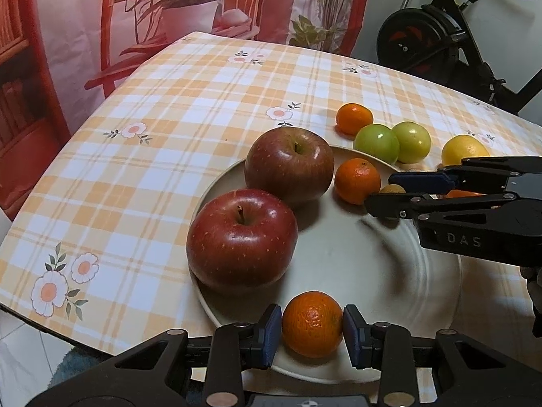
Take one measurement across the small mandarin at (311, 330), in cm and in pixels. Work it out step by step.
Real size ≈ 3.6 cm
Opposite edges: (311, 358), (313, 290)
Apparent size = √((313 - 311)² + (358 - 290)²) = 68 px
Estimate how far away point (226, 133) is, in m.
0.290
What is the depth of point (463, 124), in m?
0.412
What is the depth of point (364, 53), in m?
1.435
